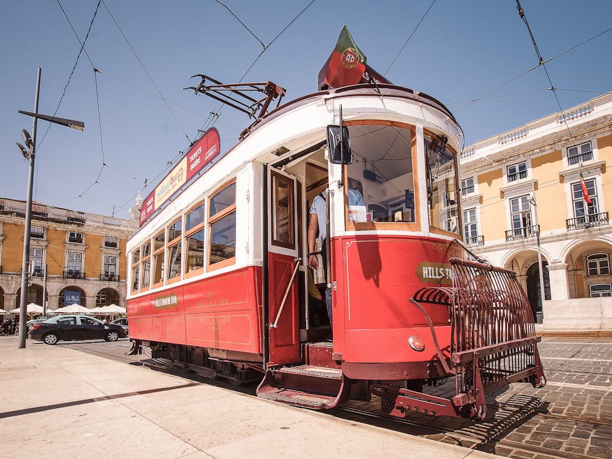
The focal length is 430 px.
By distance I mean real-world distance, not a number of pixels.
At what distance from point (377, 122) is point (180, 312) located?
434 centimetres

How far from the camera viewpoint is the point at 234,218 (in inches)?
202

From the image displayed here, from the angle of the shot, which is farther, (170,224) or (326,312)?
(170,224)

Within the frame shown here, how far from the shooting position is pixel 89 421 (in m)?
3.91

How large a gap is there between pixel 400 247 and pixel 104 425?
300cm

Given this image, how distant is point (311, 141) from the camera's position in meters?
4.52

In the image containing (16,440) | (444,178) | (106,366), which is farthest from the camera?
(106,366)

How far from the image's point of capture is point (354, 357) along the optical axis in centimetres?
357

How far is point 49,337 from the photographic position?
809 inches

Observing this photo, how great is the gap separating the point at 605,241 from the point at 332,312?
23.2 meters

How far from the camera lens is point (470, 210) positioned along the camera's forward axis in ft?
92.6

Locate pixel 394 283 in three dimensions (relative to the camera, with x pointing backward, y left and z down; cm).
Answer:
(-369, -76, 47)

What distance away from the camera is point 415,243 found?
381 centimetres

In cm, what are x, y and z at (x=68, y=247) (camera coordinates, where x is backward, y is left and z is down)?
(-4113, 2233, 165)

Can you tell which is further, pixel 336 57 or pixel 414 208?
pixel 336 57

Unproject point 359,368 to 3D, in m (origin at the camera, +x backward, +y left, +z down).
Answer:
(-3.53, -0.44, 1.15)

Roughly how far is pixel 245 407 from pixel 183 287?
9.00 feet

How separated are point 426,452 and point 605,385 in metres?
3.92

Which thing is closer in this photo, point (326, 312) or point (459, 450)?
point (459, 450)

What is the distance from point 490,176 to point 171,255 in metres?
24.8

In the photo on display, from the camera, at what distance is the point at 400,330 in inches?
139

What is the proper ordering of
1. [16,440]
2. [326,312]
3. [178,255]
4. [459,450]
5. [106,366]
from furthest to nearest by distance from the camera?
[106,366]
[178,255]
[326,312]
[16,440]
[459,450]

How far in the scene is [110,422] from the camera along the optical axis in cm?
385
